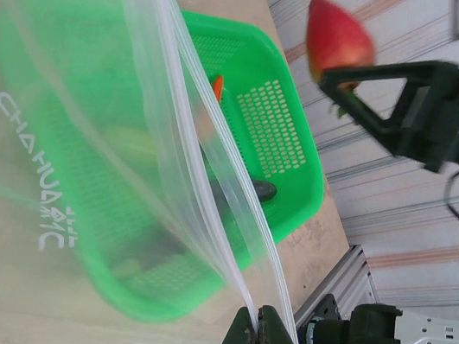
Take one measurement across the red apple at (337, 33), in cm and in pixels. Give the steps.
Physical size ≈ 4.3 cm
Edge pixels: (306, 43), (363, 26)
Size in the image = √((363 - 306)² + (43 - 26)²) = 59 px
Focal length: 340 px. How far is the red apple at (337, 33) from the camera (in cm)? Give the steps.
Distance = focal length × physical size / size in the image = 340 × 4.3 / 59 = 24.8 cm
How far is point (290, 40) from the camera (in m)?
0.76
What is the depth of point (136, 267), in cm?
34.4
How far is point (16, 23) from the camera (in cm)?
29.8
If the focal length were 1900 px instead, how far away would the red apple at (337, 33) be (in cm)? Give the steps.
Distance = focal length × physical size / size in the image = 1900 × 4.3 / 59 = 138.5 cm
